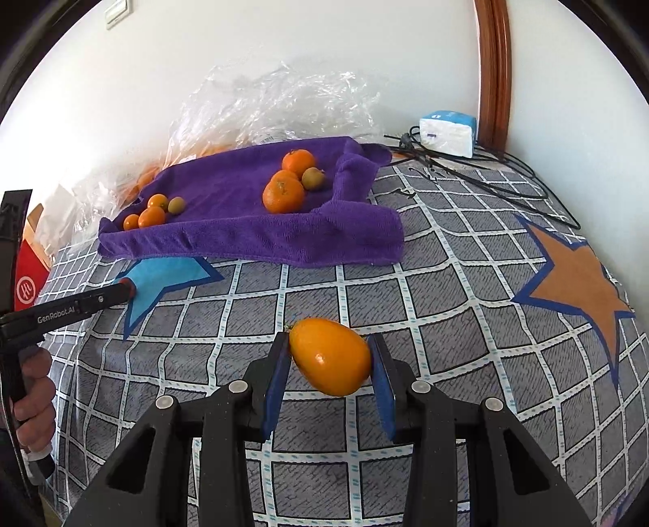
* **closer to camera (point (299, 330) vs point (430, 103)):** point (299, 330)
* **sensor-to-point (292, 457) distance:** 99 millimetres
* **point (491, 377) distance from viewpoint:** 105 millimetres
